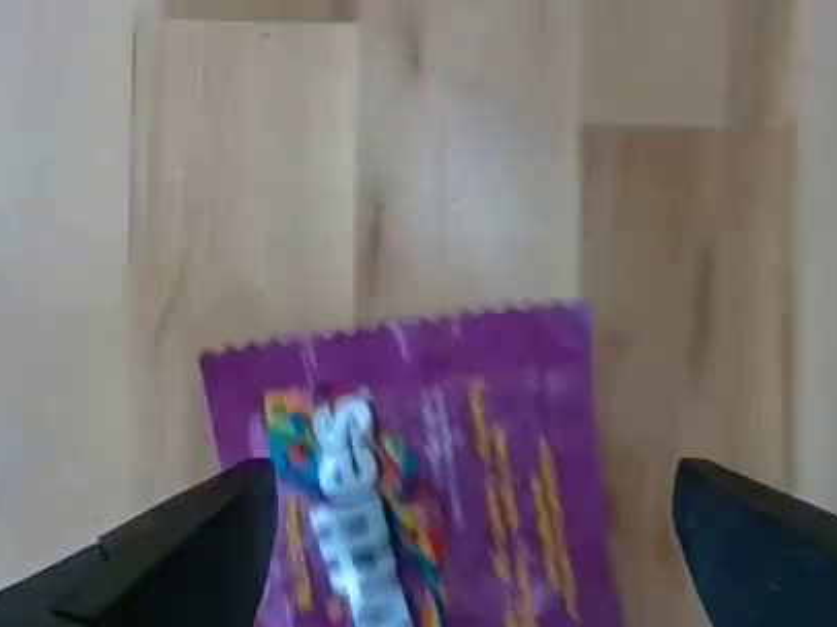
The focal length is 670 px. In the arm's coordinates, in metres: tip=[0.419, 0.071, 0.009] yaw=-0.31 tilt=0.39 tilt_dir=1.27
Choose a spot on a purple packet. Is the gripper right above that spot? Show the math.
Purple packet: pixel (429, 514)
Spot straight below the gripper: (478, 483)
Offset right in the picture ≈ -0.009 m
Offset up in the picture ≈ -0.005 m
Picture right, in the arm's axes = (cos(yaw), sin(yaw)) = (cos(-0.31), sin(-0.31)) = (0.952, -0.305)
Picture up, in the arm's axes = (-sin(yaw), cos(yaw)) = (0.305, 0.952)
Move = offset right × picture right + offset up × picture up = -0.009 × (0.952, -0.305) + (-0.005) × (0.305, 0.952) = (-0.010, -0.002) m
Target = tip + move = (0.419, 0.071) + (-0.010, -0.002) = (0.409, 0.069) m
Length of the move = √((-0.010)² + (-0.002)²) = 0.010 m
Lined up (within 0.02 m)? 0.010 < 0.02, so yes
